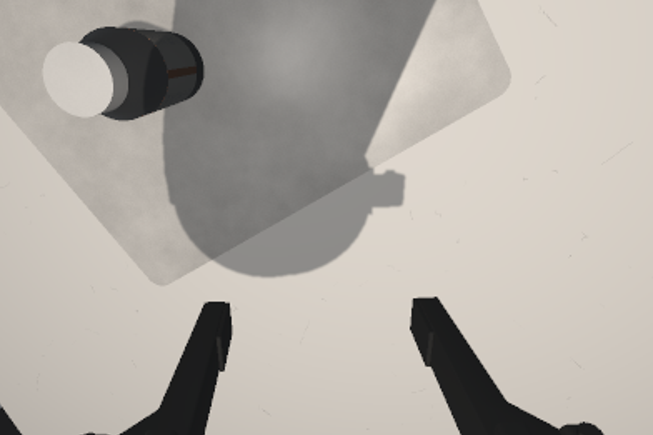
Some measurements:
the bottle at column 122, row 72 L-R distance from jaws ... 8.3 centimetres left
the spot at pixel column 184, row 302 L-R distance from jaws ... 10.0 centimetres left
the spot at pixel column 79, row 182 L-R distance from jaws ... 16.9 centimetres left
